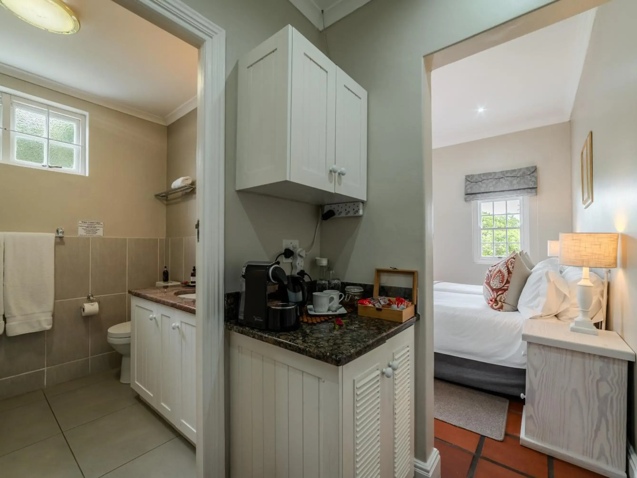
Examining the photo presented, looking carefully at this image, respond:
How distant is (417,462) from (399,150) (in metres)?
1.56

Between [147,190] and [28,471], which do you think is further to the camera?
[147,190]

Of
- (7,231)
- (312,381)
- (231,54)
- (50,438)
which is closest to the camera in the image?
(312,381)

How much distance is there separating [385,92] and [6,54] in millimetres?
2748

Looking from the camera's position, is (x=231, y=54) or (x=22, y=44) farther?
(x=22, y=44)

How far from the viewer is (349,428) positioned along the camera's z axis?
0.90 meters

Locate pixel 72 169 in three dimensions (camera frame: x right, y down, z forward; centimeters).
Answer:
(-227, -64, 248)

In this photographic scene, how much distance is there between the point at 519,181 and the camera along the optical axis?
13.9 feet

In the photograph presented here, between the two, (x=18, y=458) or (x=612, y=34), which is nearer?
(x=18, y=458)

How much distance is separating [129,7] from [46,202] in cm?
213

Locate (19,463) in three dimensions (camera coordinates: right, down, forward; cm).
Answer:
(-164, 123, 146)

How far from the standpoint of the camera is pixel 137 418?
6.16 feet

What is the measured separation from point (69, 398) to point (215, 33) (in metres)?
2.74

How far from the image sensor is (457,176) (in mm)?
4838

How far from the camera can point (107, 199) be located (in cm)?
262

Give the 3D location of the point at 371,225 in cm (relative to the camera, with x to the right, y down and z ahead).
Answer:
(29, -8, 158)

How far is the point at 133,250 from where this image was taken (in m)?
2.77

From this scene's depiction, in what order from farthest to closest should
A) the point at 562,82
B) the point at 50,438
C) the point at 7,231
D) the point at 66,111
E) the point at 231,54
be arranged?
the point at 562,82 > the point at 66,111 > the point at 7,231 > the point at 50,438 > the point at 231,54

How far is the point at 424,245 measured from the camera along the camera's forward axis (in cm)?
142

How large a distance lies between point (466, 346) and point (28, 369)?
3.49 meters

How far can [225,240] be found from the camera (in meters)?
1.22

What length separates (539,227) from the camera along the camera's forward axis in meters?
4.19

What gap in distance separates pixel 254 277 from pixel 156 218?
241 centimetres
